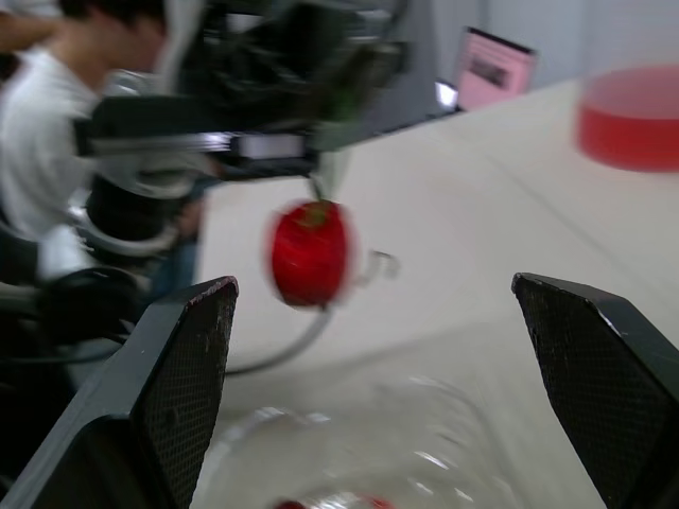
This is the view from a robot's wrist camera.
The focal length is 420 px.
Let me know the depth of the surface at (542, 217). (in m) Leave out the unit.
0.427
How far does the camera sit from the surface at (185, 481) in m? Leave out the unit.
0.068
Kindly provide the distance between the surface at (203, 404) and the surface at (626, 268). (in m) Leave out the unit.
0.380
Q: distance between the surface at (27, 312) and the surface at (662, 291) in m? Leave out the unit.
0.476
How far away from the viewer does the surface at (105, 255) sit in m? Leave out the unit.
0.293
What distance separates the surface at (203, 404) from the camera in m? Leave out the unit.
0.075
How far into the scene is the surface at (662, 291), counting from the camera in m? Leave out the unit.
0.322
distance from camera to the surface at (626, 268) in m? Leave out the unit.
0.348
